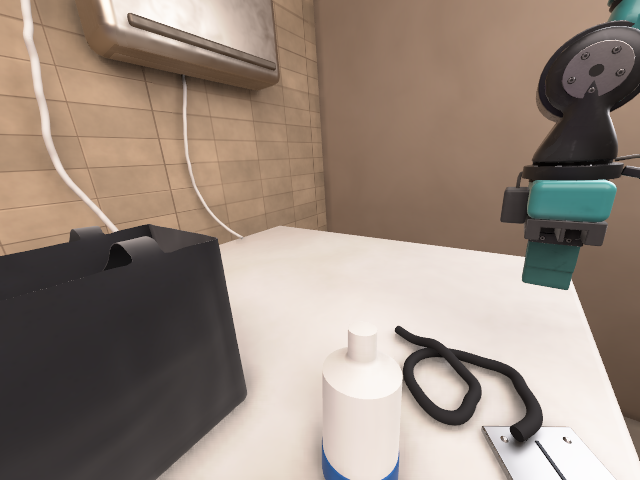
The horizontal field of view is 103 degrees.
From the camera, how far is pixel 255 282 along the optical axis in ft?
2.209

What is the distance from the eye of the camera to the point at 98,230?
1.148 ft

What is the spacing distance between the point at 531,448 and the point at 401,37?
153.9 cm

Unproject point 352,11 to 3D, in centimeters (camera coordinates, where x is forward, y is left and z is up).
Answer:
(132.6, -16.9, 118.6)

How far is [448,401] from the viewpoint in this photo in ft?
1.030

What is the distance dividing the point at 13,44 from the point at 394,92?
4.445ft

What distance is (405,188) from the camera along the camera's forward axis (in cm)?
140.8

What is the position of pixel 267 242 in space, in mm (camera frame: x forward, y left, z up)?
(1019, 209, -10)

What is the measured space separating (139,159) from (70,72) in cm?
26.3

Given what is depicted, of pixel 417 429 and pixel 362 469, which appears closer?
pixel 362 469

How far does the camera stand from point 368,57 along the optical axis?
4.395ft

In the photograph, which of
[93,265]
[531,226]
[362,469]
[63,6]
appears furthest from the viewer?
[63,6]

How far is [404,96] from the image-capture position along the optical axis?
4.224 ft

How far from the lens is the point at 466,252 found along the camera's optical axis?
77.7 centimetres

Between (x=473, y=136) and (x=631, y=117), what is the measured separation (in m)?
0.472

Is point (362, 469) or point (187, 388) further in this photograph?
point (187, 388)

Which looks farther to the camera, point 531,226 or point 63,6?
point 63,6

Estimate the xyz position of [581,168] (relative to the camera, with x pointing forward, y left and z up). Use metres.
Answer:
(0.220, -0.225, 0.061)

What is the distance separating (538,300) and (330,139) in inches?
54.34

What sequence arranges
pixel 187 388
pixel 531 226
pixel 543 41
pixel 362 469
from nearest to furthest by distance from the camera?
pixel 362 469 < pixel 531 226 < pixel 187 388 < pixel 543 41

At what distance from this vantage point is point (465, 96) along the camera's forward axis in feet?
3.740

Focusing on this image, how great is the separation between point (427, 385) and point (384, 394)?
0.578 ft

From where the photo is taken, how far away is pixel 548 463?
0.239 meters
